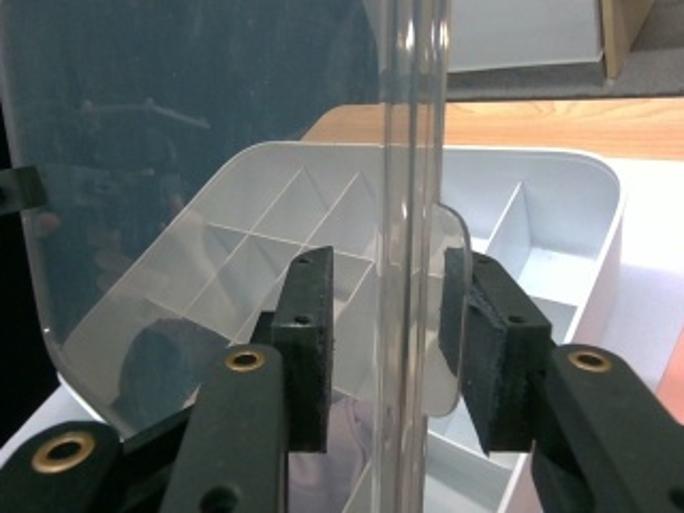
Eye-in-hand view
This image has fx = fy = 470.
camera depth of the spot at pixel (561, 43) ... 129.7 centimeters
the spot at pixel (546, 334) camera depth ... 7.1 centimeters
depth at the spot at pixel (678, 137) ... 33.2 centimeters
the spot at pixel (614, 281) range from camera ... 23.0 centimeters
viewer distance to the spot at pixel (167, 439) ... 6.5 centimeters
